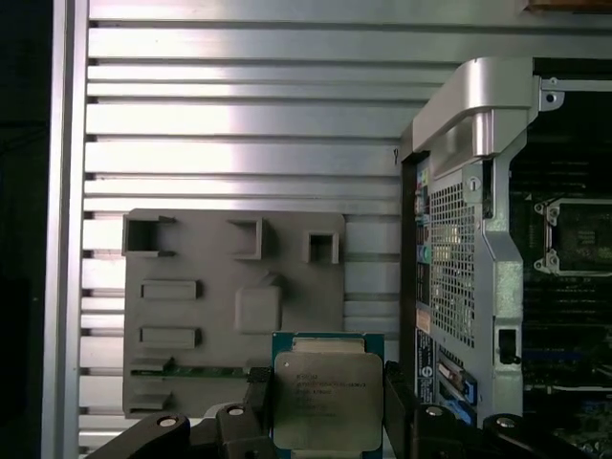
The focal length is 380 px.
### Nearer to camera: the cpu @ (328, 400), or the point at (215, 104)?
the cpu @ (328, 400)

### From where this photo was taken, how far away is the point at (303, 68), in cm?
39.2 centimeters

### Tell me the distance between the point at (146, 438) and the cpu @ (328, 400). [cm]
7.4 centimeters

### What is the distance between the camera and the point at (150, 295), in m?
0.370 meters

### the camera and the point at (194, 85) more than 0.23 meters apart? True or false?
true

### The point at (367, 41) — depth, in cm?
39.2 centimeters

